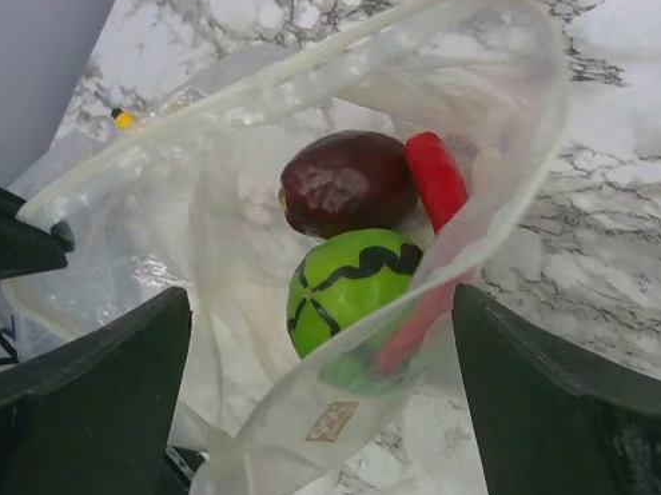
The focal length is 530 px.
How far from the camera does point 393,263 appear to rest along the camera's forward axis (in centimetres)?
24.3

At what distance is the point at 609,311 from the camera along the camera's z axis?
0.289 metres

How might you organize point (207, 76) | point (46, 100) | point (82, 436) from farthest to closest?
point (46, 100)
point (207, 76)
point (82, 436)

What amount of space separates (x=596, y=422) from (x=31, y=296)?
20.7 centimetres

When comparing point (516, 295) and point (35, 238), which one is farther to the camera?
point (516, 295)

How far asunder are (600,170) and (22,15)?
0.620 m

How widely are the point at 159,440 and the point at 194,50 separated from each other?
46.5 centimetres

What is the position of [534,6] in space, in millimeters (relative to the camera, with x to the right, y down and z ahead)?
(132, -156, 328)

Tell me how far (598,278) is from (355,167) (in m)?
0.152

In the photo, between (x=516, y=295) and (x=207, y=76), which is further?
(x=207, y=76)

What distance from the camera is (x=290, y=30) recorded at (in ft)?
1.465

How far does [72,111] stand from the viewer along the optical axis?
60.9cm

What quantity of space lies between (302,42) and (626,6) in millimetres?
245

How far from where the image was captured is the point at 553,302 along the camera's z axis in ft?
1.003

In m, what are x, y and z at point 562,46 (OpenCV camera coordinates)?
(0.147, -0.127, 0.321)

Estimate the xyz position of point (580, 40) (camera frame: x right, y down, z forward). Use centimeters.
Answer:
(15.6, -12.9, 31.7)

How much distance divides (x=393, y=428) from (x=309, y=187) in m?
0.170

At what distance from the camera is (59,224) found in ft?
0.632

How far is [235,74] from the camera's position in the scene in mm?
468

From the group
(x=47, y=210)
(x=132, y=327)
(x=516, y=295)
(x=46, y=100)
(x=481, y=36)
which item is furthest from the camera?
(x=46, y=100)

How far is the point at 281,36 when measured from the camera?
1.481 feet

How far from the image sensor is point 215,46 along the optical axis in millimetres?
495

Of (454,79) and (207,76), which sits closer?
(454,79)
